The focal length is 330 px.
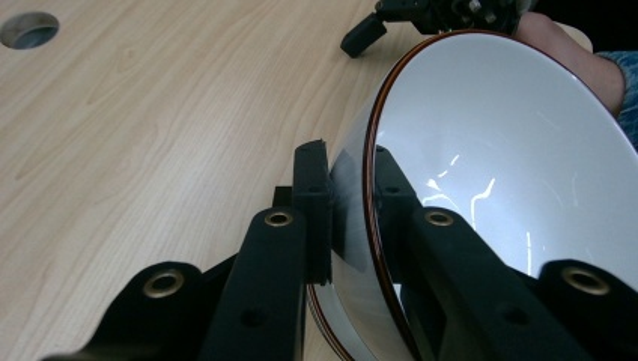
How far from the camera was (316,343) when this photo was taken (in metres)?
0.206

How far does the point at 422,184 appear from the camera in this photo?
0.174 m

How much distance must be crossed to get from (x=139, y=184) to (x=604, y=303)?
262 mm

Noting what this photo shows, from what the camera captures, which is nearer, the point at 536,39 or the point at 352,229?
the point at 352,229

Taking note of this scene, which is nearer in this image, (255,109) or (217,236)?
(217,236)

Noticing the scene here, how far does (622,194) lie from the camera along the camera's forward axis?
14.7 centimetres

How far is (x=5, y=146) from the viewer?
0.247m

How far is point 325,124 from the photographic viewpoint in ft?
0.918

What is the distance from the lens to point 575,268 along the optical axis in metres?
0.064

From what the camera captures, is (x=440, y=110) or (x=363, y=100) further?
(x=363, y=100)

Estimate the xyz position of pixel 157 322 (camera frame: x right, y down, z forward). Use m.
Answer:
(-0.027, 0.024, 0.054)

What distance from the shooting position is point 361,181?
85mm

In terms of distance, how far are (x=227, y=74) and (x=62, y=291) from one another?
0.670 feet

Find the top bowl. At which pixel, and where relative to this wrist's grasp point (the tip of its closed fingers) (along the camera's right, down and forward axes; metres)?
[498, 172], offset (0.092, 0.000, 0.067)

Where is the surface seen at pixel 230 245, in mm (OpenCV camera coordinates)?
(-62, 46, 229)

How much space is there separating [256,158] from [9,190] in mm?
177

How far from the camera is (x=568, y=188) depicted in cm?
16.4

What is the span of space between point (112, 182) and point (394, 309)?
241mm
